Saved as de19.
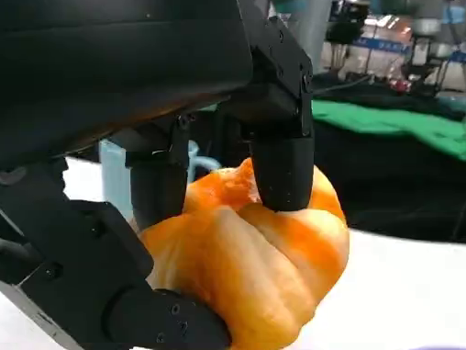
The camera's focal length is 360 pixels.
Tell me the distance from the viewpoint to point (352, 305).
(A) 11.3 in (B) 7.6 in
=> (A) 11.3 in
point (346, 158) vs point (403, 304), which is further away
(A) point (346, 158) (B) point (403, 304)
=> (A) point (346, 158)
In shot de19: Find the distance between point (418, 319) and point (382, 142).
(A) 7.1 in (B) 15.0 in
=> (B) 15.0 in
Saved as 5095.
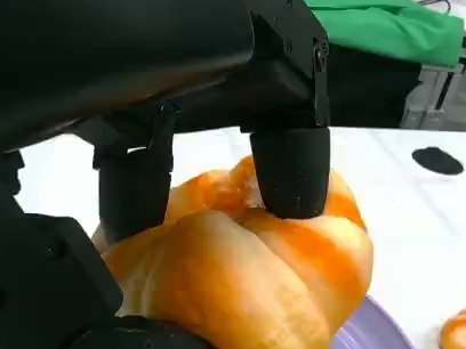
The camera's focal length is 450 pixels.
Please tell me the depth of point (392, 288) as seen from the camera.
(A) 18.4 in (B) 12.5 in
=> (B) 12.5 in
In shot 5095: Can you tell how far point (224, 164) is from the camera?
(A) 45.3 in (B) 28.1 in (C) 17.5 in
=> (C) 17.5 in
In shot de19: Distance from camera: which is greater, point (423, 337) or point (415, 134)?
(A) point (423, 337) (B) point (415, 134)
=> (B) point (415, 134)
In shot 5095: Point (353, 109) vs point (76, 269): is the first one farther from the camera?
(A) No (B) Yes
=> (B) Yes
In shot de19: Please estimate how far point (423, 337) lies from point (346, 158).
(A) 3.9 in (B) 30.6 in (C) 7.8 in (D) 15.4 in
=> (D) 15.4 in
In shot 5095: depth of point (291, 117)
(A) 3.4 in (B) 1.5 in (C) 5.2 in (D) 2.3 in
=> (C) 5.2 in
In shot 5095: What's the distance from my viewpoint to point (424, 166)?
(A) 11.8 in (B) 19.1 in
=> (B) 19.1 in
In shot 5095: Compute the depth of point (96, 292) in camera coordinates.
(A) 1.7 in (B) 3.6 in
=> (B) 3.6 in
